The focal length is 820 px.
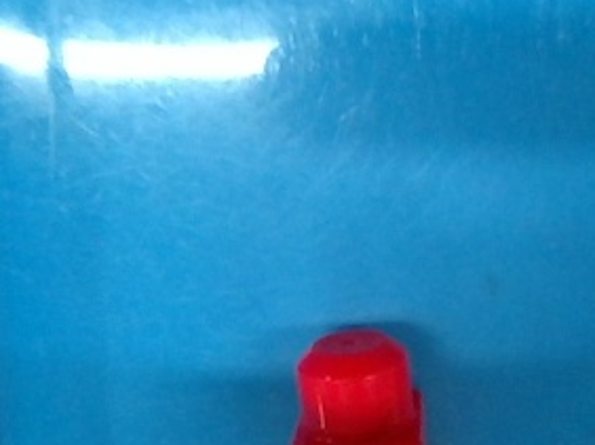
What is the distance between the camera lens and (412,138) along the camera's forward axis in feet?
0.646

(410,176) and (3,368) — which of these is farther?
(3,368)

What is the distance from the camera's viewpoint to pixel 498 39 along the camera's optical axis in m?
0.190

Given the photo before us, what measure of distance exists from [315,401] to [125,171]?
73mm

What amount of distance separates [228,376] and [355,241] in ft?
0.161

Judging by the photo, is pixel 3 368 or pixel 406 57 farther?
pixel 3 368

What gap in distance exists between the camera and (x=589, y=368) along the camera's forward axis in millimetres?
202

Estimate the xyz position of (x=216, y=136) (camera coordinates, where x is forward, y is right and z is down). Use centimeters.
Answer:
(20.3, -1.9, -2.1)

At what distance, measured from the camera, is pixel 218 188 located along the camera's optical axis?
20.6 centimetres

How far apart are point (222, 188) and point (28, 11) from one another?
6.0 centimetres

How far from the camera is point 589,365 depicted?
0.662 feet

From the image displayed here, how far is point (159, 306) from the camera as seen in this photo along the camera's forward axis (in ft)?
0.702

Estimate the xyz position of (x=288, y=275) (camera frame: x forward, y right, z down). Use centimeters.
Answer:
(20.8, -0.2, 1.3)

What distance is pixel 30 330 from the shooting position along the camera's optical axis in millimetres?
220

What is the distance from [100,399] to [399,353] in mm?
83

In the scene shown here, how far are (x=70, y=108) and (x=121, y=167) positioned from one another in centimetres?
1.8

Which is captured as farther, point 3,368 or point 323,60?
point 3,368

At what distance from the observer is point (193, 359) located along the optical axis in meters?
0.216

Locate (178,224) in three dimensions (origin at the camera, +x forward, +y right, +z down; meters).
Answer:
(0.209, -0.029, 0.001)

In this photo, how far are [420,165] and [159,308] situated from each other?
0.249ft

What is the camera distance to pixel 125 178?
0.683 ft
